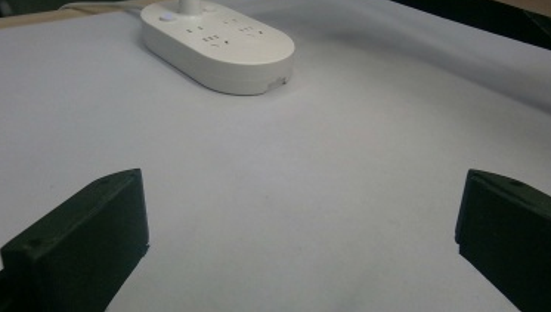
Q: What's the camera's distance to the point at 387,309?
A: Approximately 0.16 m.
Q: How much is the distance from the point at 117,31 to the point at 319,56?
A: Approximately 0.22 m.
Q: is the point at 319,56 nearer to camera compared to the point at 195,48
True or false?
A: False.
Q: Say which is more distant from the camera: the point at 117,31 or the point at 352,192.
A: The point at 117,31.
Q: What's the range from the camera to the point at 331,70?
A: Approximately 0.34 m.
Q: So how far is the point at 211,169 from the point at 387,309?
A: Approximately 0.13 m.
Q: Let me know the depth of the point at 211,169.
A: Approximately 0.21 m.
